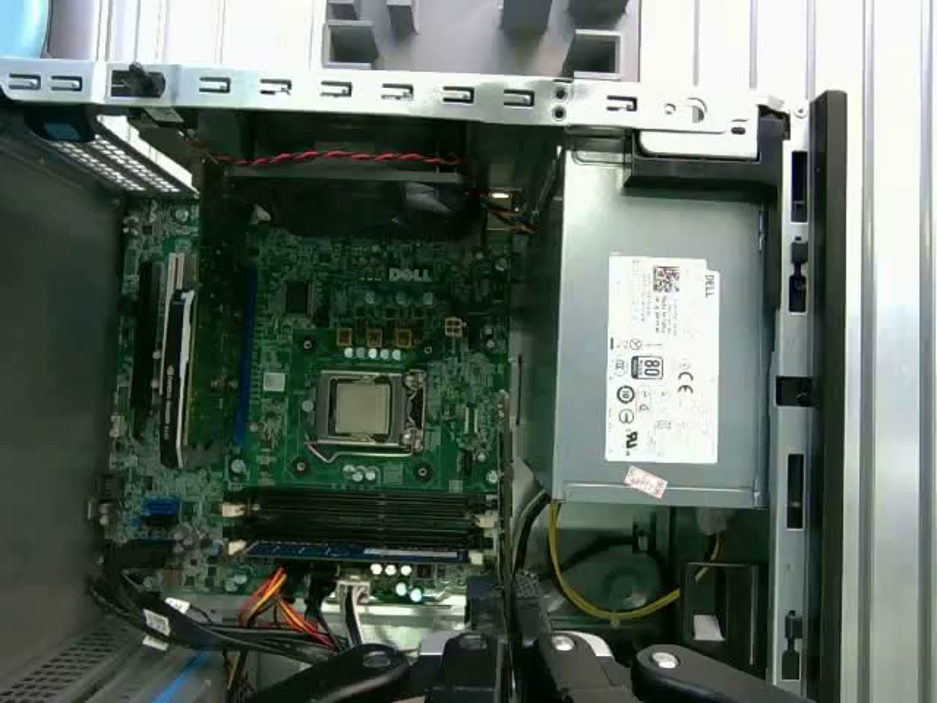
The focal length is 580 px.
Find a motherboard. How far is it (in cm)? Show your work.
Position in the image: (311, 391)
Opposite edges: (115, 387), (503, 425)
Size in pixels = sqrt((503 - 115)**2 + (425 - 387)**2) = 390 px
True size ~ 24.1 cm
Distance from the camera = focal length * true size / size in pixels = 580 * 24.1 / 390 = 35.8 cm
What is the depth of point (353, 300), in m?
0.361
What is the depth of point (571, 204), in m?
0.223
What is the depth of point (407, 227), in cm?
29.7
